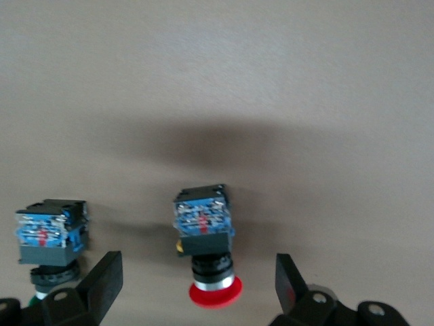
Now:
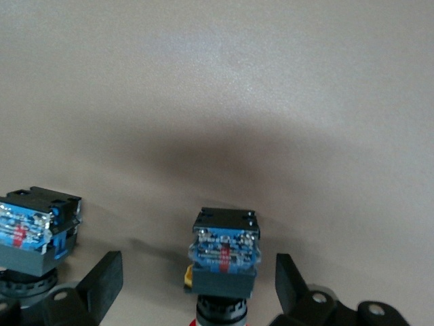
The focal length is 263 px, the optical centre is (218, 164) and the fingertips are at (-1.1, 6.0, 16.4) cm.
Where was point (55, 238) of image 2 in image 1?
[70, 234]
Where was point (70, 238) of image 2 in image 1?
[83, 234]
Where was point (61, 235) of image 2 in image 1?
[75, 232]
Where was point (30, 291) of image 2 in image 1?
[60, 279]
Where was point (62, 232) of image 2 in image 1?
[75, 230]
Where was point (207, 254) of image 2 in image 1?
[189, 223]
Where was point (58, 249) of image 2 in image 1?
[75, 243]
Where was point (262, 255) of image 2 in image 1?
[232, 215]
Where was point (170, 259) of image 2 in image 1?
[166, 236]
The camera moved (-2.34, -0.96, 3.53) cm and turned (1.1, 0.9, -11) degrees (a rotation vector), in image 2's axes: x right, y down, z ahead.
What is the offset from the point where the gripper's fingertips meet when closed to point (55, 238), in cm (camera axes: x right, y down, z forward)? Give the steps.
Same point in image 1: (70, 234)
Lens distortion: small
Corrected for the turn = (70, 234) rotated by (-1.1, -0.9, 11) degrees = (53, 210)
Shift in y = 210 - 238 = -28 px
Pixels from centre = 210 - 164 = 46 px
Depth = (focal length * move down - pixels from centre * move ahead) / shift = (263 * (-0.96) - 46 * 3.53) / (-28) = (-252.48 - 162.38) / (-28) = -414.86 / (-28) = 14.8 cm
Right of the camera = (x - centre x) * depth / focal length = (55 - 218) * 14.8 / 263 = -9.2 cm
Down from the camera = (y - centre y) * depth / focal length = (238 - 164) * 14.8 / 263 = 4.2 cm
Offset = (right, down, depth) - fingertips = (-9.2, 4.2, 14.8) - (-1.1, 6.0, 16.4) = (-8.1, -1.8, -1.6) cm
Between the fingers? no
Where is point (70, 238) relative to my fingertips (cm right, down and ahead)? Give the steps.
Same point in image 1: (83, 234)
Lens distortion: small
Corrected for the turn = (83, 234) rotated by (-1.1, -0.9, 11) degrees = (66, 212)
Shift in y = 212 - 238 = -26 px
Pixels from centre = 212 - 164 = 48 px
Depth = (focal length * move down - pixels from centre * move ahead) / shift = (263 * (-0.96) - 48 * 3.53) / (-26) = (-252.48 - 169.44) / (-26) = -421.92 / (-26) = 16.2 cm
Right of the camera = (x - centre x) * depth / focal length = (70 - 218) * 16.2 / 263 = -9.1 cm
Down from the camera = (y - centre y) * depth / focal length = (238 - 164) * 16.2 / 263 = 4.6 cm
Offset = (right, down, depth) - fingertips = (-9.1, 4.6, 16.2) - (-1.1, 6.0, 16.4) = (-8.0, -1.4, -0.2) cm
Between the fingers? no
